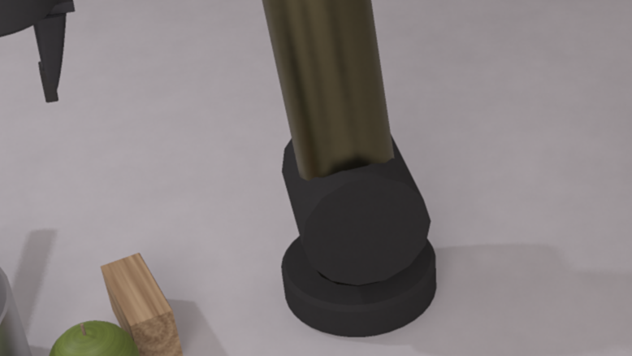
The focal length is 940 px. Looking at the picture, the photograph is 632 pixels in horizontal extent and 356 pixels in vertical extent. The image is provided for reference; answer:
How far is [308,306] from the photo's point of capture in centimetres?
76.7

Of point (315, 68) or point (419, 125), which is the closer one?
point (315, 68)

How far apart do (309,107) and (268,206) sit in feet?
0.90

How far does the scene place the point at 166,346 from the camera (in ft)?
2.48

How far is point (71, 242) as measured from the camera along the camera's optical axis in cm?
92.1

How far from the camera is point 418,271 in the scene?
2.560 feet

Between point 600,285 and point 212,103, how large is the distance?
1.745ft

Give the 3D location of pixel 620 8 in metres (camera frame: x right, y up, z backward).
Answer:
(0.403, 0.224, -1.254)

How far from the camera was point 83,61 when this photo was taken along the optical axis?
50.25 inches

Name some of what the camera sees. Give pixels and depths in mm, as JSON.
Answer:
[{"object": "block", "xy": [142, 310], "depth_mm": 744}]

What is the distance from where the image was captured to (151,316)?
0.74m

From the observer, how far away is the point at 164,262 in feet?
2.88

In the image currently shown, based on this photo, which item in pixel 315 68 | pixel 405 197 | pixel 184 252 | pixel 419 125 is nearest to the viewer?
pixel 315 68

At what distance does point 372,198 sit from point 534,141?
0.35 metres

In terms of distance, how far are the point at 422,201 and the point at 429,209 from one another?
199 mm

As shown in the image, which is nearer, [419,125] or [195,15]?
[419,125]

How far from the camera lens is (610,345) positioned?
2.418ft

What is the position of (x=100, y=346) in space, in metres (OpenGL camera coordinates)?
(-0.161, -0.126, -0.697)
